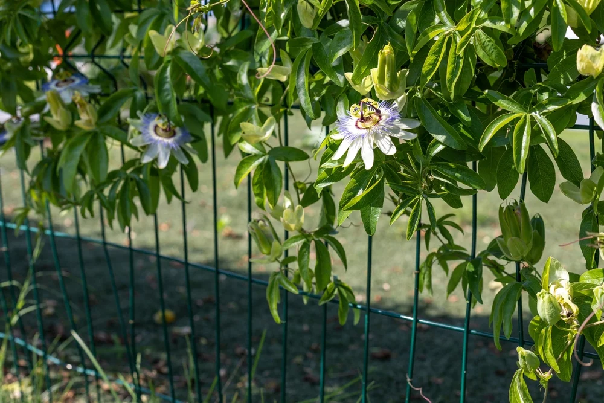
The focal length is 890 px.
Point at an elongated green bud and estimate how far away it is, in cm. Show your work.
Pixel: (57, 112)
Edges: (50, 90), (63, 129)
Size in pixels = sqrt((63 - 50)^2 + (129 - 90)^2) = 41 px
Physical size: about 4.5 cm
Distance from the camera = focal length * physical size / size in pixels = 890 * 4.5 / 41 = 97.7 cm
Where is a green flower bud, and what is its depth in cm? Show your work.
Pixel: (515, 231)
Edges: (513, 201), (517, 260)
Size in pixels = sqrt((517 - 513)^2 + (260 - 201)^2) = 59 px
Physical size: about 5.2 cm
Distance from the camera = focal length * physical size / size in pixels = 890 * 5.2 / 59 = 78.4 cm
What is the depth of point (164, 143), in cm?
91.9
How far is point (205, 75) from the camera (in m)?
0.871
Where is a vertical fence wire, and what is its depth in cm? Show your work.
Pixel: (117, 298)
Edges: (101, 206), (137, 387)
Size in pixels = sqrt((137 - 101)^2 + (387 - 206)^2) = 185 px
Physical size: about 23.5 cm
Distance from the camera = focal length * physical size / size in pixels = 890 * 23.5 / 185 = 113.1 cm
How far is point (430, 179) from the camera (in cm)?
74.3
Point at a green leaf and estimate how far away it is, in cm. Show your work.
Pixel: (304, 84)
Edges: (301, 54), (307, 115)
Size in pixels = sqrt((307 - 301)^2 + (115 - 54)^2) = 61 px
Physical size: about 5.4 cm
Distance from the camera = focal length * physical size / size in pixels = 890 * 5.4 / 61 = 78.8 cm
